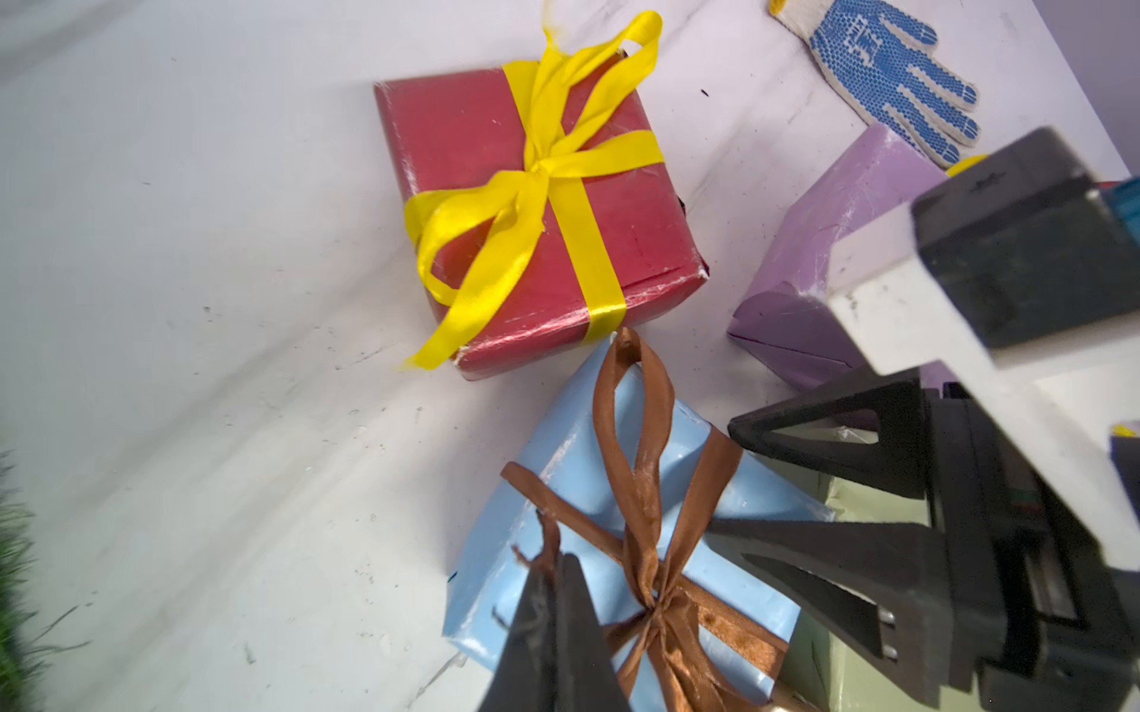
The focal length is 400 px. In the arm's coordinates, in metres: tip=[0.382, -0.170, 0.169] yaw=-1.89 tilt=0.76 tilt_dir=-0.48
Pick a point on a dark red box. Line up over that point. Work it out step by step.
Dark red box: at (453, 127)
Where the gripper would land: (533, 535)
Error right in the image ≈ -0.044 m
Error up in the image ≈ 0.173 m
Image right, in the arm's axes = (cos(yaw), sin(yaw)) = (cos(-1.89), sin(-1.89)) = (-0.314, -0.949)
Image up, in the arm's axes = (-sin(yaw), cos(yaw)) = (0.949, -0.314)
Move = error right · image right + error up · image up = -0.044 · (-0.314, -0.949) + 0.173 · (0.949, -0.314) = (0.178, -0.013) m
Target = tip + move = (0.382, -0.170) + (0.178, -0.013) = (0.560, -0.183) m
Length of the move = √(0.178² + (-0.013)²) = 0.178 m
Lined up already (within 0.02 m)? 0.178 ≥ 0.02, so no
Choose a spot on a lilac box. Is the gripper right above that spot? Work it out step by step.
Lilac box: at (785, 327)
Where the gripper would land: (533, 535)
Error right in the image ≈ 0.149 m
Error up in the image ≈ 0.100 m
Image right, in the arm's axes = (cos(yaw), sin(yaw)) = (cos(-1.89), sin(-1.89)) = (-0.314, -0.949)
Image up, in the arm's axes = (-sin(yaw), cos(yaw)) = (0.949, -0.314)
Move = error right · image right + error up · image up = 0.149 · (-0.314, -0.949) + 0.100 · (0.949, -0.314) = (0.048, -0.173) m
Target = tip + move = (0.382, -0.170) + (0.048, -0.173) = (0.430, -0.343) m
Length of the move = √(0.048² + (-0.173)²) = 0.180 m
Lined up (within 0.02 m)? 0.180 ≥ 0.02, so no
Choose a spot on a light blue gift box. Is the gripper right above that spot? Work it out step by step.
Light blue gift box: at (560, 453)
Where the gripper would land: (533, 535)
Error right in the image ≈ 0.011 m
Error up in the image ≈ 0.030 m
Image right, in the arm's axes = (cos(yaw), sin(yaw)) = (cos(-1.89), sin(-1.89)) = (-0.314, -0.949)
Image up, in the arm's axes = (-sin(yaw), cos(yaw)) = (0.949, -0.314)
Move = error right · image right + error up · image up = 0.011 · (-0.314, -0.949) + 0.030 · (0.949, -0.314) = (0.025, -0.020) m
Target = tip + move = (0.382, -0.170) + (0.025, -0.020) = (0.407, -0.190) m
Length of the move = √(0.025² + (-0.020)²) = 0.032 m
Lined up (within 0.02 m)? 0.032 ≥ 0.02, so no
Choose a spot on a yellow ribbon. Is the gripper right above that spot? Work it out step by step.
Yellow ribbon: at (441, 213)
Where the gripper would land: (533, 535)
Error right in the image ≈ -0.042 m
Error up in the image ≈ 0.117 m
Image right, in the arm's axes = (cos(yaw), sin(yaw)) = (cos(-1.89), sin(-1.89)) = (-0.314, -0.949)
Image up, in the arm's axes = (-sin(yaw), cos(yaw)) = (0.949, -0.314)
Move = error right · image right + error up · image up = -0.042 · (-0.314, -0.949) + 0.117 · (0.949, -0.314) = (0.124, 0.003) m
Target = tip + move = (0.382, -0.170) + (0.124, 0.003) = (0.506, -0.167) m
Length of the move = √(0.124² + 0.003²) = 0.124 m
Lined up (within 0.02 m)? 0.124 ≥ 0.02, so no
